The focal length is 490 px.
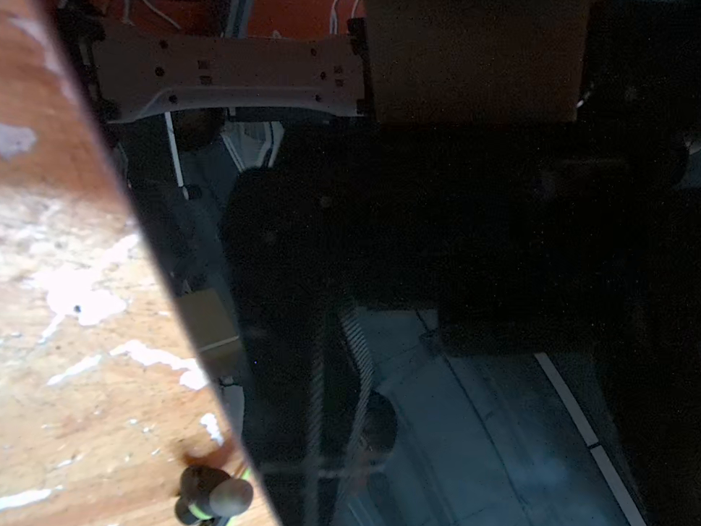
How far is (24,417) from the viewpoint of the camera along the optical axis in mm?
135

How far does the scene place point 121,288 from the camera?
129mm

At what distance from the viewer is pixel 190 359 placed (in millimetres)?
153

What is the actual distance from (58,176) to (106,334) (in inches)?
1.53

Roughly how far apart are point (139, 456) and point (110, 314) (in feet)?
0.173

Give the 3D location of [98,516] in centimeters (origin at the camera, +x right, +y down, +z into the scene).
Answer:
(-7.1, 7.1, 16.8)

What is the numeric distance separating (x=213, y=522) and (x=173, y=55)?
0.163 meters

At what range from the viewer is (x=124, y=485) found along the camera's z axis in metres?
0.166

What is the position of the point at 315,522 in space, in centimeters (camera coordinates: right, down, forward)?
(-0.5, 4.0, 8.3)

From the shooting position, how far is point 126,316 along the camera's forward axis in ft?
0.439

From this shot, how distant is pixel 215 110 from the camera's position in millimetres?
93

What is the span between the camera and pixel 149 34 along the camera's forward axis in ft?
0.317

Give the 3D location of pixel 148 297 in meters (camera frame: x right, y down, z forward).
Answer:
(-0.045, 0.008, 0.134)

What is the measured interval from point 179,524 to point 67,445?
0.222ft

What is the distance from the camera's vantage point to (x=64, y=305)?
12.4 cm

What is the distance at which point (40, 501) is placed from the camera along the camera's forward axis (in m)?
0.152
